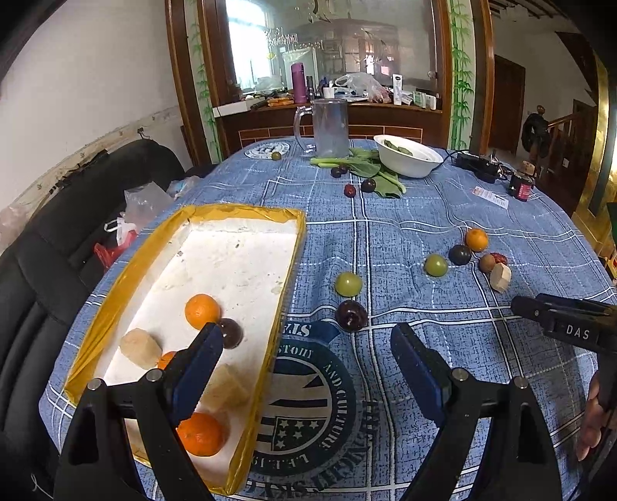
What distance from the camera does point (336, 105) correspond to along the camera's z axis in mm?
418

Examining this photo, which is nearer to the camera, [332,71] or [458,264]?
[458,264]

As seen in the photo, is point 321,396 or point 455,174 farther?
point 455,174

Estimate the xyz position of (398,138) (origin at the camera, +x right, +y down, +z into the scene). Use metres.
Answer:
(0.209, -0.277, 0.464)

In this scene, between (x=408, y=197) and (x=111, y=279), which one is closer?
(x=111, y=279)

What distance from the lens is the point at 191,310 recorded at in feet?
0.651

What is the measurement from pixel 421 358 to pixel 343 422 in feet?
0.325

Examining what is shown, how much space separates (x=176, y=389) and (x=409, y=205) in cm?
37.0

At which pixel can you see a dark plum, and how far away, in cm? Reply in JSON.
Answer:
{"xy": [351, 315], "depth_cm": 19.1}

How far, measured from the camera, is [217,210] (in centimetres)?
30.8

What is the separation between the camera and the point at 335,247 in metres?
0.279

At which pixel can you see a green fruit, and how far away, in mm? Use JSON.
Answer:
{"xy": [348, 284], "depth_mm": 221}

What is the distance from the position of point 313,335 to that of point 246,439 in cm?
10.4

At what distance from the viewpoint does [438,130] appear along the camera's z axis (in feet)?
3.036

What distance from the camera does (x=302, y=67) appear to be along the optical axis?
867 millimetres

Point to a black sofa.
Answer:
(58, 247)

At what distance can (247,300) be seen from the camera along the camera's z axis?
0.774 ft

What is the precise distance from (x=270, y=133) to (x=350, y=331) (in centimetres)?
120.0

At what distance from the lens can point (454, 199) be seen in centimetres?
35.9

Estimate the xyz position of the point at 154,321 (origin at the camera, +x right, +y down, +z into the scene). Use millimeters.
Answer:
(-170, 69, 218)
